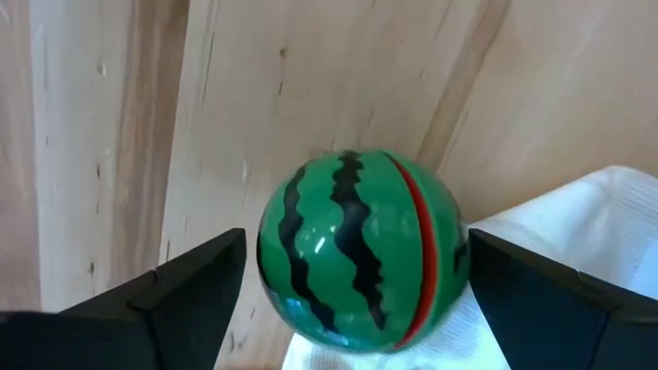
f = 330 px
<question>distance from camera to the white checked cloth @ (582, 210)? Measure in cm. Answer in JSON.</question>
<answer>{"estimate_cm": 12}</answer>
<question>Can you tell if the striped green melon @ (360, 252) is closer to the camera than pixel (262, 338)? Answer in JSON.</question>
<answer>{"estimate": true}</answer>
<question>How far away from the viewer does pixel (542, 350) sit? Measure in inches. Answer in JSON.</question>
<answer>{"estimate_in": 3}</answer>
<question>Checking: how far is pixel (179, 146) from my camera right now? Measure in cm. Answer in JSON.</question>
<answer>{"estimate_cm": 12}</answer>
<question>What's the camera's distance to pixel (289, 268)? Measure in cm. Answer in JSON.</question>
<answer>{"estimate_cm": 8}</answer>
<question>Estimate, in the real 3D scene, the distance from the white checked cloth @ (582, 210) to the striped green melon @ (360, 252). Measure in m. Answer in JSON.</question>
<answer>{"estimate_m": 0.10}</answer>
